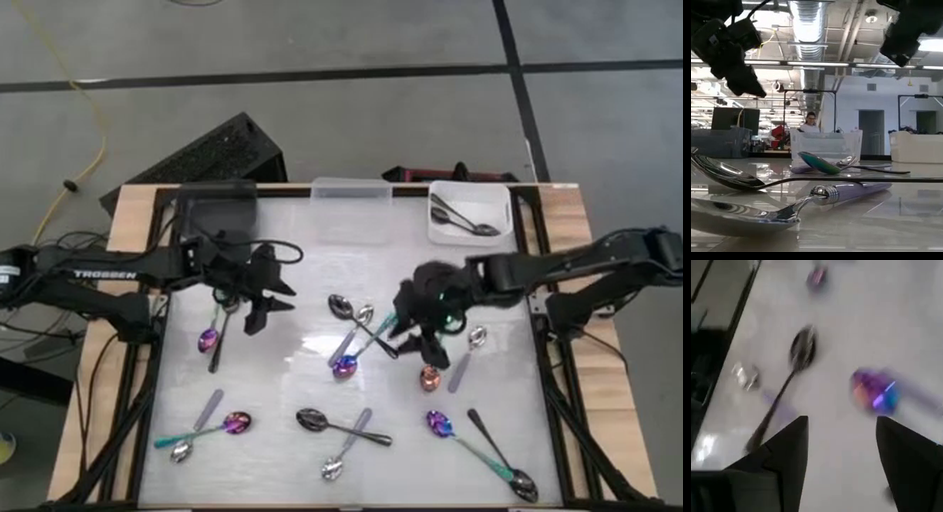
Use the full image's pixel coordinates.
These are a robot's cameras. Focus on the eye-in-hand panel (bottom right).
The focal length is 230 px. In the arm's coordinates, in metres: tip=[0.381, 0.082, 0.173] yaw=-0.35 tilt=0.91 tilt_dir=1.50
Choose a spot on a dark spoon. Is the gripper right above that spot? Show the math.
Dark spoon: at (795, 354)
Going straight down, the gripper lands at: (885, 473)
Error right in the image ≈ -0.108 m
Error up in the image ≈ 0.169 m
Image right, in the arm's axes = (cos(yaw), sin(yaw)) = (cos(-0.35), sin(-0.35)) = (0.939, -0.343)
Image up, in the arm's axes = (-sin(yaw), cos(yaw)) = (0.343, 0.939)
Move = error right * image right + error up * image up = -0.108 * (0.939, -0.343) + 0.169 * (0.343, 0.939) = (-0.043, 0.196) m
New position = tip + move = (0.381, 0.082) + (-0.043, 0.196) = (0.338, 0.278) m
Length of the move = sqrt((-0.043)^2 + 0.196^2) = 0.201 m
Lined up (within 0.02 m)? 0.201 >= 0.02, so no
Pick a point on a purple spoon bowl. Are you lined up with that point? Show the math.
Purple spoon bowl: at (875, 391)
Going straight down, the gripper lands at: (885, 473)
Error right in the image ≈ 0.003 m
Error up in the image ≈ 0.092 m
Image right, in the arm's axes = (cos(yaw), sin(yaw)) = (cos(-0.35), sin(-0.35)) = (0.939, -0.343)
Image up, in the arm's axes = (-sin(yaw), cos(yaw)) = (0.343, 0.939)
Move = error right * image right + error up * image up = 0.003 * (0.939, -0.343) + 0.092 * (0.343, 0.939) = (0.034, 0.085) m
New position = tip + move = (0.381, 0.082) + (0.034, 0.085) = (0.415, 0.167) m
Length of the move = sqrt(0.034^2 + 0.085^2) = 0.092 m
Lined up (within 0.02 m)? 0.092 >= 0.02, so no
